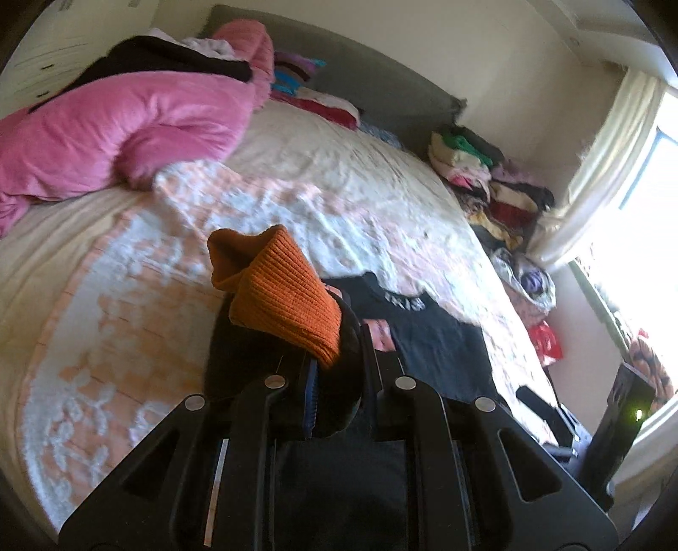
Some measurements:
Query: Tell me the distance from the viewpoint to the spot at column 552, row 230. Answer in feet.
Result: 4.5 feet.
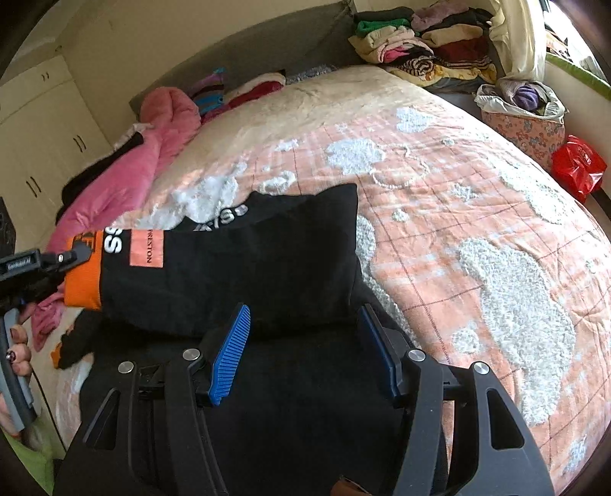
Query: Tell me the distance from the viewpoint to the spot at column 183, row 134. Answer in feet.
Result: 3.4 feet.
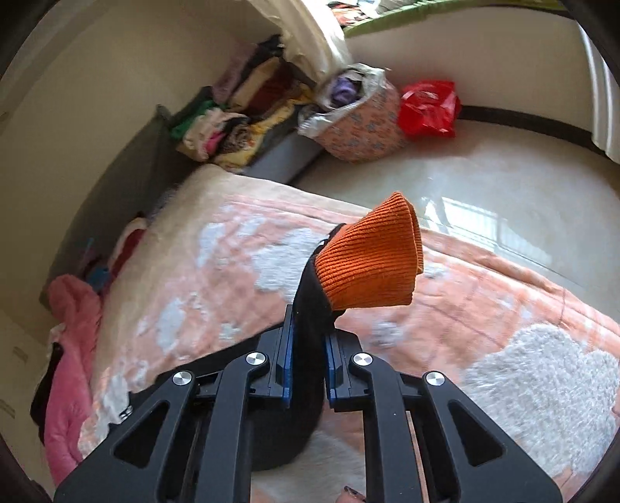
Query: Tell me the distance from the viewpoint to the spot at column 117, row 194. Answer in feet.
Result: 4.4 feet.
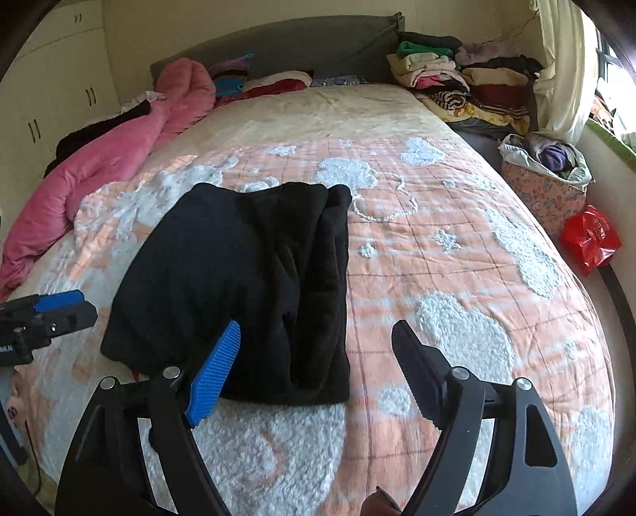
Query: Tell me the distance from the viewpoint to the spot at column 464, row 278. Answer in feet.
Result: 0.7 feet.
